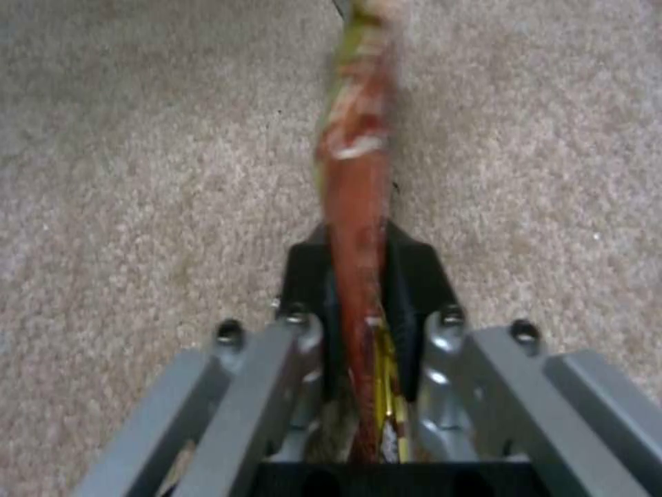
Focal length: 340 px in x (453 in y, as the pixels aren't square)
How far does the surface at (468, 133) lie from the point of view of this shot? roughly 159 mm
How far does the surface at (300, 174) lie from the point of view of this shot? roughly 148 mm
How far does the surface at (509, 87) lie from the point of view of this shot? roughly 171 mm
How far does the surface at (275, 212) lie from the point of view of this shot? roughly 141 mm
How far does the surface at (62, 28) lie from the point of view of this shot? roughly 173 mm
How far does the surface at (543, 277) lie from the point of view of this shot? roughly 133 mm
